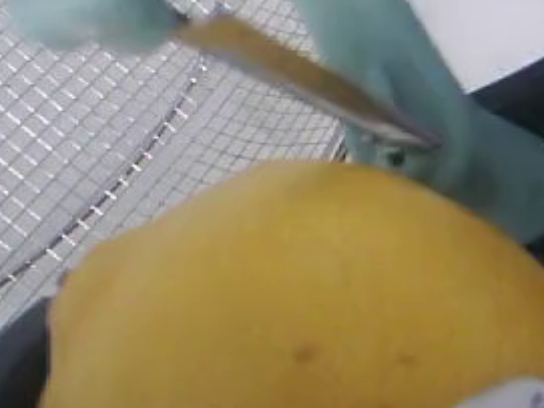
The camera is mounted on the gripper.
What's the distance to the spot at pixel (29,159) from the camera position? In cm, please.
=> 31.4 cm
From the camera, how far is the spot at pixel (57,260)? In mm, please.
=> 307 mm
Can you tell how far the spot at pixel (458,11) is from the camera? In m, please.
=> 0.421 m
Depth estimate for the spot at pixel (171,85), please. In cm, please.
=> 33.7 cm
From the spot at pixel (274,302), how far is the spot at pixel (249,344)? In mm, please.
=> 4 mm
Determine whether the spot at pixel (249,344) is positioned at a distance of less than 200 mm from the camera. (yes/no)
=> yes
